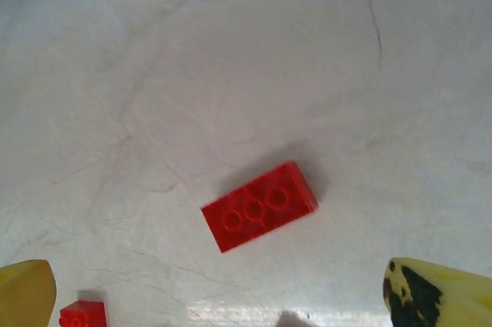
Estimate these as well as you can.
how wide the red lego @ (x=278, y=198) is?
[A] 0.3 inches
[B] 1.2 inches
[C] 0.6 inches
B
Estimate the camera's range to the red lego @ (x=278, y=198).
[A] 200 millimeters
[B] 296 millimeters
A
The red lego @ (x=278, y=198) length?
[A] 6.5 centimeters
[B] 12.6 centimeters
A
